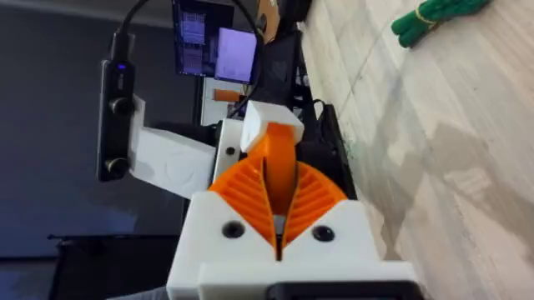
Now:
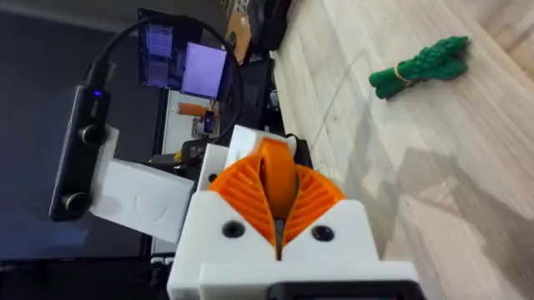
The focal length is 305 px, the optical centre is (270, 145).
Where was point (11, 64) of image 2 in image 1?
[62, 61]
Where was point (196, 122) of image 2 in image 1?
[230, 108]
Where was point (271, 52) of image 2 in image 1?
[298, 24]
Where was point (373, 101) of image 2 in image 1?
[397, 53]
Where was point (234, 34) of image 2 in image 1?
[264, 16]
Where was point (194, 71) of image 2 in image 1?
[227, 56]
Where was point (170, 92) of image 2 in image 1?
[205, 79]
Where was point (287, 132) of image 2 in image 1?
[314, 97]
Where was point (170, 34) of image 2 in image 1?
[203, 21]
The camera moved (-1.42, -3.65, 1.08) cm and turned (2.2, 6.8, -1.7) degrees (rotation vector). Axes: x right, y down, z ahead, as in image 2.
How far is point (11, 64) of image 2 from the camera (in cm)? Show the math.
Match in image 1: (62, 61)
Lens distortion: small
Corrected for the turn = (62, 61) rotated by (-2.2, -6.8, 1.7) degrees = (10, 59)
Parallax in y = 59 − 64 = -5 px, too small to triangulate
Estimated depth ≈ 206.3 cm
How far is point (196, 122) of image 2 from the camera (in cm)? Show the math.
Match in image 1: (230, 108)
Lens distortion: small
Corrected for the turn = (230, 108) rotated by (-2.2, -6.8, 1.7) degrees = (194, 117)
Parallax in y = 117 − 122 = -5 px, too small to triangulate
Estimated depth ≈ 218.8 cm
